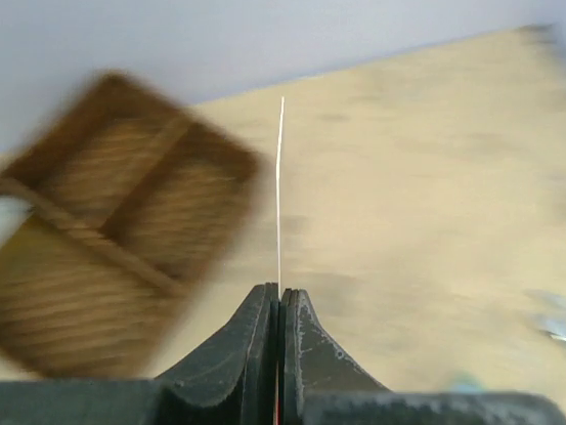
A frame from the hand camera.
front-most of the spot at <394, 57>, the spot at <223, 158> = The spot at <223, 158>
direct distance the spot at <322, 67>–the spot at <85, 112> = 30.1 centimetres
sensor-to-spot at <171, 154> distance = 45.0 centimetres
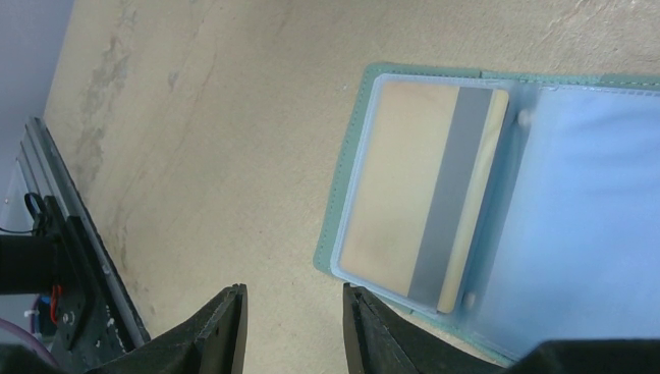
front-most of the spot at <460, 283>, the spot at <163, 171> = The spot at <460, 283>
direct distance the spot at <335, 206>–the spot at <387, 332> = 12.9 centimetres
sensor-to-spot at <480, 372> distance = 7.1 centimetres
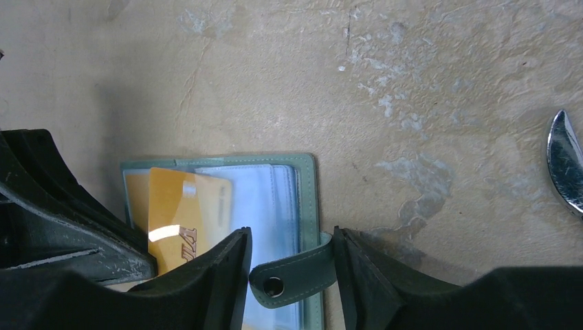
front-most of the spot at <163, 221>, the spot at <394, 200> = The spot at <394, 200>
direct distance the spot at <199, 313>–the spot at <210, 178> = 12.0 centimetres
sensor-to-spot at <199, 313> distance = 6.6 centimetres
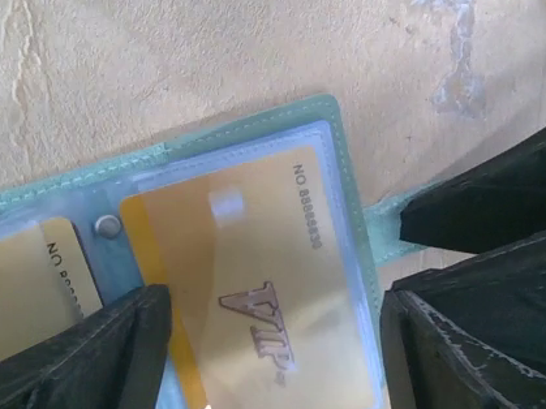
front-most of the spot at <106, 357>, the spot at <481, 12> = The spot at <106, 357>
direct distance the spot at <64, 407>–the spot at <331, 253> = 10.7 centimetres
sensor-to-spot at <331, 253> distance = 17.6 centimetres
